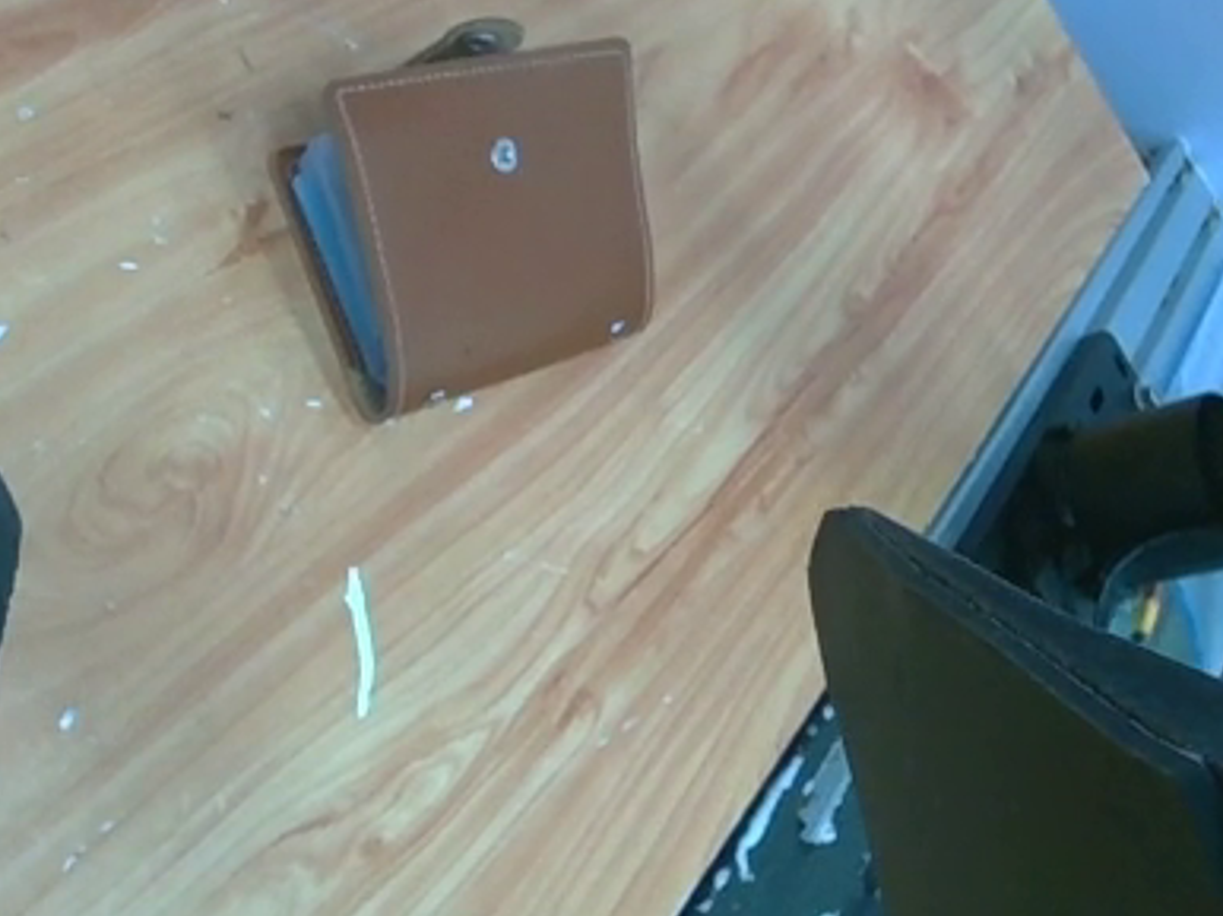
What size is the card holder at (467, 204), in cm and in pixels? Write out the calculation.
Actual size ≈ 8.1 cm
Edge pixels: (440, 61), (514, 375)
Size in the image = sqrt((514 - 440)^2 + (375 - 61)^2) = 323 px
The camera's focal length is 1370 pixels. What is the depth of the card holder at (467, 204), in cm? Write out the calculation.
Depth = focal length * actual size / size in the image = 1370 * 8.1 / 323 = 34.4 cm
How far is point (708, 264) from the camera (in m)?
0.441
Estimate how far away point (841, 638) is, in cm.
13.9
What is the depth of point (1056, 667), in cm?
9.7
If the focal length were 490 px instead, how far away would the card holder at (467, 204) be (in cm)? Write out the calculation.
Depth = focal length * actual size / size in the image = 490 * 8.1 / 323 = 12.3 cm
